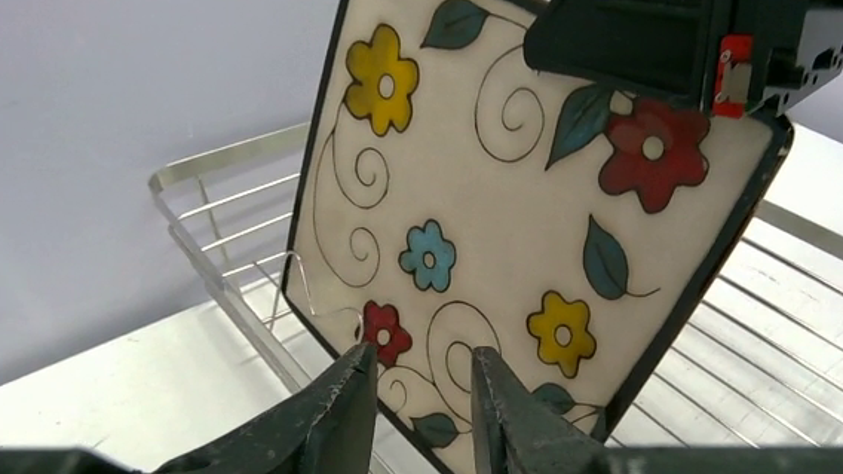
Operator: In the wrist camera image, does the dish rack at pixel (788,357) need to be moved right or left to be at the square floral plate at pixel (545,219)?
Robot: left
Operator: quick depth q: does the square floral plate at pixel (545,219) need to go farther from the cam or closer to the cam to get to the dish rack at pixel (788,357)?
Robot: farther
Operator: As seen in the frame, should the dish rack at pixel (788,357) be carried up or down to reach the square floral plate at pixel (545,219)?
Robot: up
